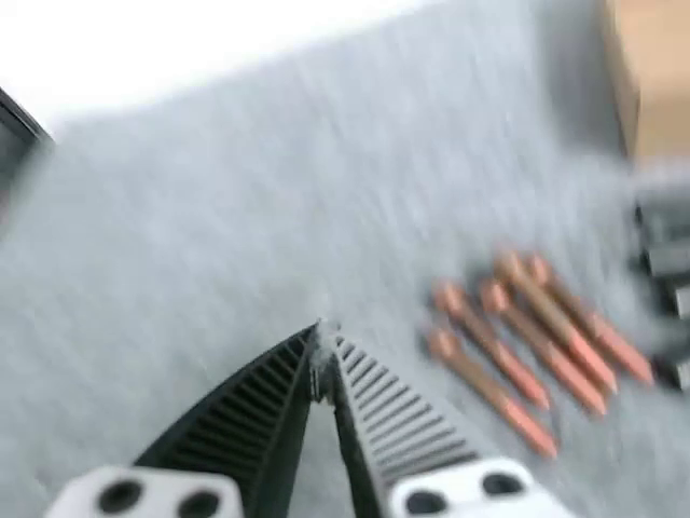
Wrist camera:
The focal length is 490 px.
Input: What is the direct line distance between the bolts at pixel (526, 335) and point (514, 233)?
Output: 6.6 cm.
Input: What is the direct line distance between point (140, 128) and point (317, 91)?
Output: 21.0 cm.
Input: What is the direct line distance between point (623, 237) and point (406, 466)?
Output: 22.3 cm.
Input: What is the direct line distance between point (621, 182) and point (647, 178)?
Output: 1.3 cm.
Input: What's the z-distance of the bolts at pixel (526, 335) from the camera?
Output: 23.7 cm.
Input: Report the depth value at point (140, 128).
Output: 51.3 cm.
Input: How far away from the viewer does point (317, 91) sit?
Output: 42.6 cm.
